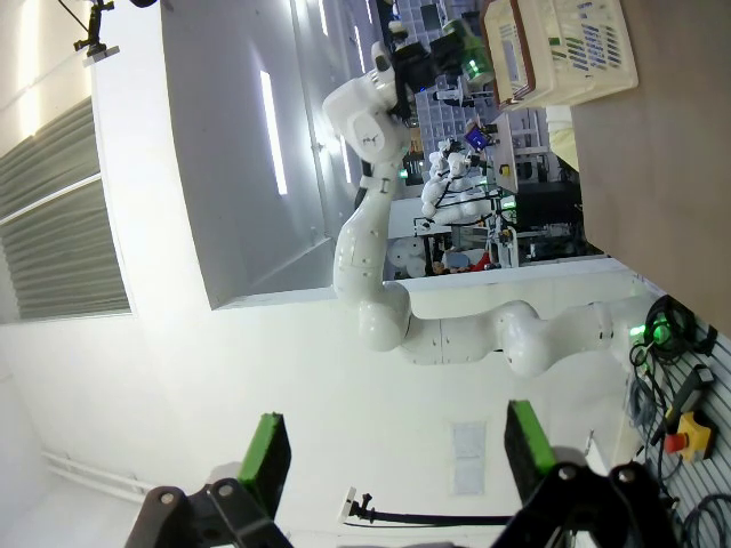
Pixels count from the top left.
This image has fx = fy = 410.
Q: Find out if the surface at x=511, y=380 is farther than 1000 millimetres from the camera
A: yep
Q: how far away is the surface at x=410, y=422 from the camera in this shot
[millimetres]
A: about 2095 millimetres
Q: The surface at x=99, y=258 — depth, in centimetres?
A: about 245.0 centimetres
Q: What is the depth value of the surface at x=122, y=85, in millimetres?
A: about 1939 millimetres
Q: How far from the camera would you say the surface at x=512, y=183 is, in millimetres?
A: about 2630 millimetres
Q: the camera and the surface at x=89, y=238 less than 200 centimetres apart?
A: nope
